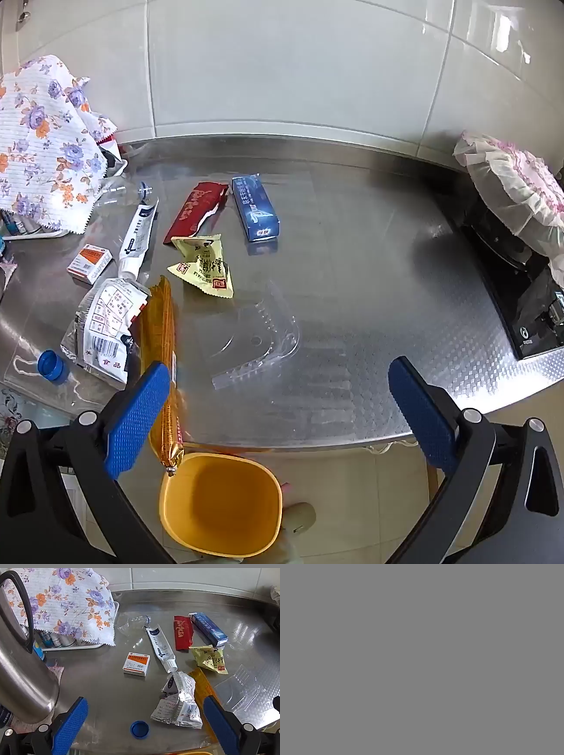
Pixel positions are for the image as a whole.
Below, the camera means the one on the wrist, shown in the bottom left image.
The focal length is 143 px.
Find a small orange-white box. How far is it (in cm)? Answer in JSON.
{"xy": [137, 664], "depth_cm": 30.3}
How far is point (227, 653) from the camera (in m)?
0.341
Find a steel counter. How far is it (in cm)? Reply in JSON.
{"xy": [105, 690], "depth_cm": 28.2}
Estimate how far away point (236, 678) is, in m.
0.288
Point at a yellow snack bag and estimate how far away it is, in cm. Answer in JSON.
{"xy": [210, 659], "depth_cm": 29.0}
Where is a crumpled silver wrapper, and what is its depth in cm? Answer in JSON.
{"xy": [178, 702], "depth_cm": 20.9}
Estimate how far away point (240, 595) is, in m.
0.509
